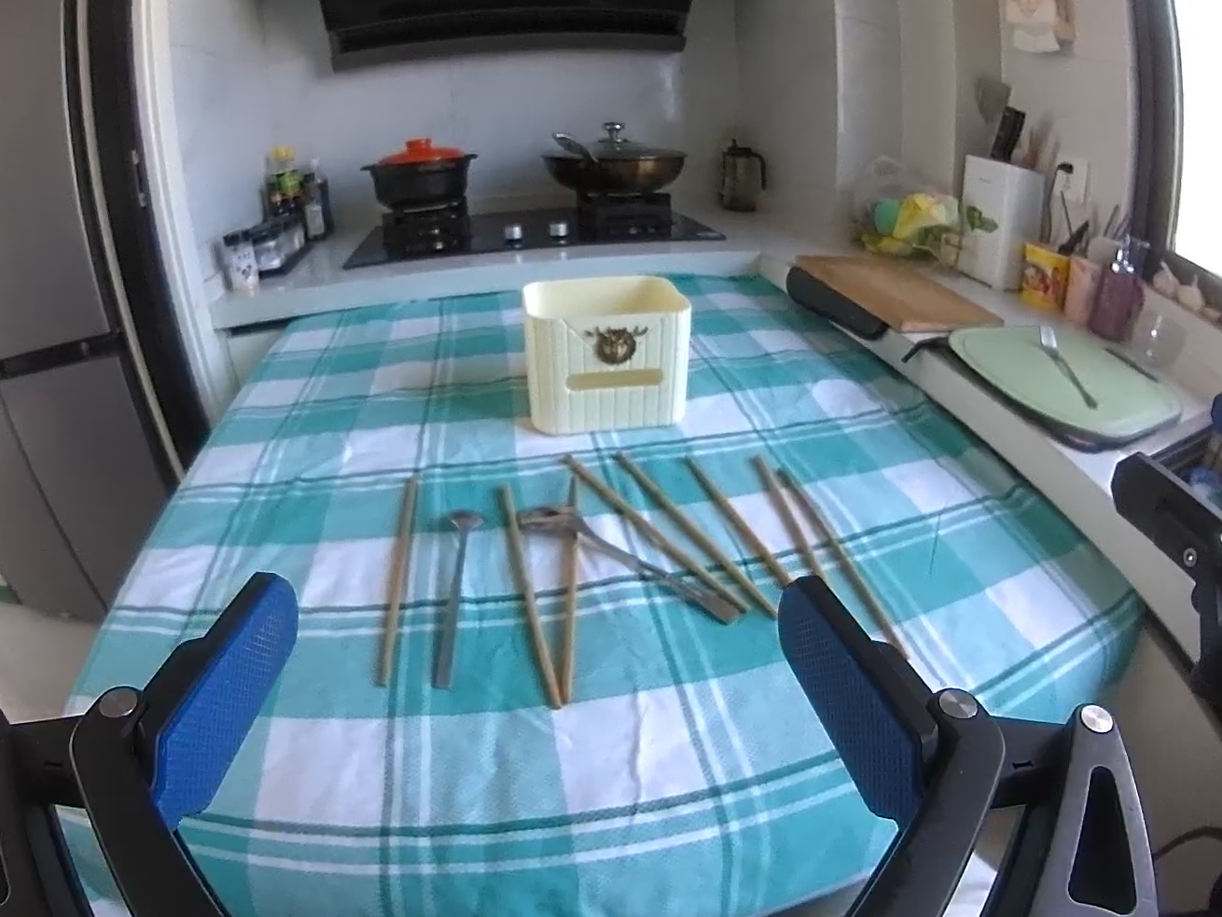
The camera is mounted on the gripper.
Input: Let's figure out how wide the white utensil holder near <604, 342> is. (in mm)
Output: 156 millimeters.
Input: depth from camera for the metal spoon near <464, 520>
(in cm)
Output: 46.1 centimeters.
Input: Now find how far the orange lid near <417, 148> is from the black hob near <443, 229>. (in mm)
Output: 186 millimeters.
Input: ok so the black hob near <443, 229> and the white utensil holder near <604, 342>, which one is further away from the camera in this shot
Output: The black hob.
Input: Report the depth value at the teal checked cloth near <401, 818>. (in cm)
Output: 24.4 centimeters.
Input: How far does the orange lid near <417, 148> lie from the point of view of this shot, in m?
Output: 1.106 meters.
